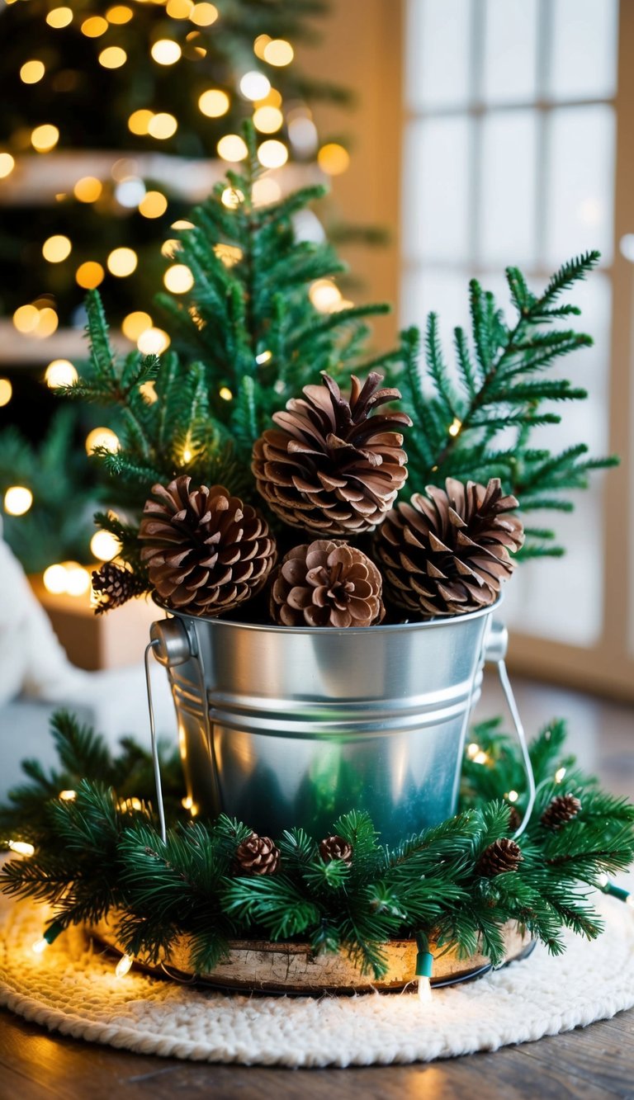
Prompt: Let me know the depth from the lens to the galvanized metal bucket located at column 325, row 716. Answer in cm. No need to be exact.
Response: 125 cm.

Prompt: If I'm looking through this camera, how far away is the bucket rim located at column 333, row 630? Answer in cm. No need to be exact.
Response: 123 cm.

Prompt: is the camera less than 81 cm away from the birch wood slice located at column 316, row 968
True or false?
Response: False.

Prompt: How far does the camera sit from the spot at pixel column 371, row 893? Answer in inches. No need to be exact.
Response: 49 in.

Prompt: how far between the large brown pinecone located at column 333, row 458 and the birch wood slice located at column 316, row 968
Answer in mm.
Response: 348 mm.

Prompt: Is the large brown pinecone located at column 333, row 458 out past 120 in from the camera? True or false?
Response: False.

